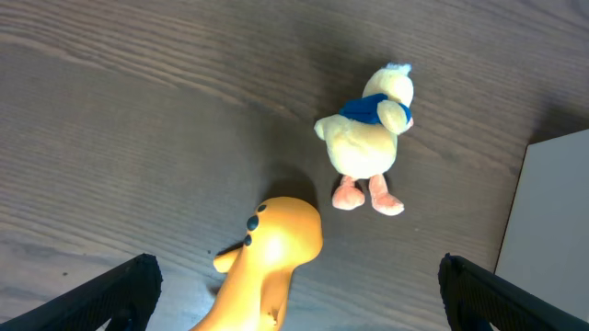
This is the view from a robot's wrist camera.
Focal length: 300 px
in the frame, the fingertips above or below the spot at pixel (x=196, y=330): above
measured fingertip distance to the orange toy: 15.0 cm
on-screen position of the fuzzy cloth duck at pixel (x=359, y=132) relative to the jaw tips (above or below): above
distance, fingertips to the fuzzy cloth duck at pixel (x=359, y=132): 18.5 cm
